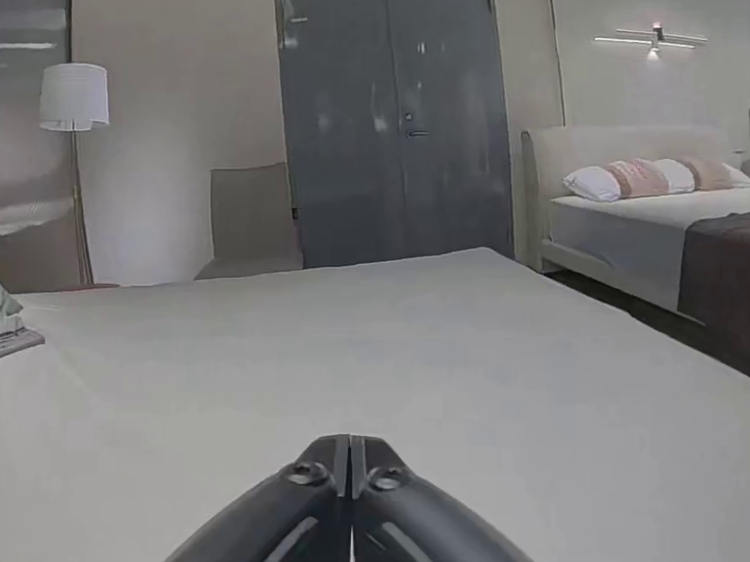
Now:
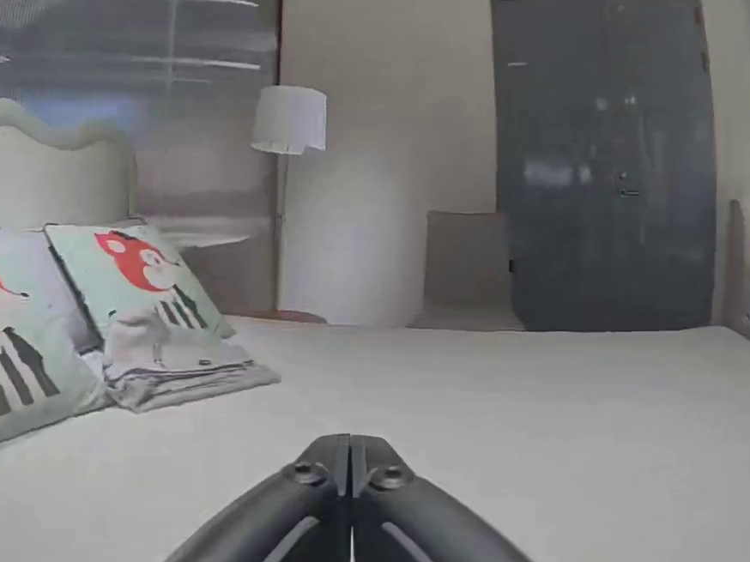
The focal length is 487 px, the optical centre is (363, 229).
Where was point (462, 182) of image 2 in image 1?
[250, 140]
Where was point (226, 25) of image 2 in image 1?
[18, 7]
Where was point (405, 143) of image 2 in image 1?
[194, 107]
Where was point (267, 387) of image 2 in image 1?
[34, 348]
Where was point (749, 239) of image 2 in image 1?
[541, 167]
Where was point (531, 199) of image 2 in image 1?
[320, 149]
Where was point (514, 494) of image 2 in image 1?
[203, 406]
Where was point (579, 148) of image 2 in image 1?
[366, 96]
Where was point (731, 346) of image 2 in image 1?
[483, 264]
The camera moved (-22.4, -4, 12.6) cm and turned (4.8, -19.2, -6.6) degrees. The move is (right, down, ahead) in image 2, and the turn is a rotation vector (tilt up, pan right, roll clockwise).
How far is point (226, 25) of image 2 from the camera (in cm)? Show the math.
Same point in image 1: (18, 7)
Lens distortion: too large to triangulate
Estimated depth ≈ 240.6 cm
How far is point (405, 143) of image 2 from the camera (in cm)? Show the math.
Same point in image 1: (194, 107)
Lens distortion: too large to triangulate
Estimated depth ≈ 294.5 cm
